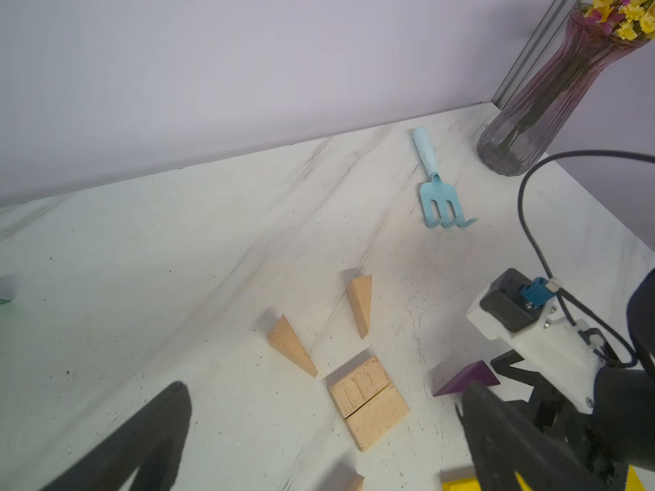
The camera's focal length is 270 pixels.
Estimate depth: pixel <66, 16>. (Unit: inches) 10.4 inches
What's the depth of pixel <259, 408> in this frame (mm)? 270 millimetres
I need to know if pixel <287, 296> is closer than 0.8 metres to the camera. Yes
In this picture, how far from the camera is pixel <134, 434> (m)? 0.072 metres
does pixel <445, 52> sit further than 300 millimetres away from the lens Yes
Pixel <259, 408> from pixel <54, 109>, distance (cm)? 38.6 centimetres
